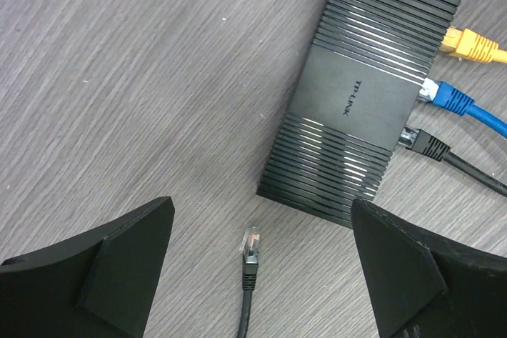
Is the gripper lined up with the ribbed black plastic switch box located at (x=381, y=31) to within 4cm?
no
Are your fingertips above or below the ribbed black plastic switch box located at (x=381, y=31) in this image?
In the image, the fingertips are below the ribbed black plastic switch box located at (x=381, y=31).
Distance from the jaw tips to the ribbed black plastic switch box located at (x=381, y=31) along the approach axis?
7.7cm in the pointing direction.
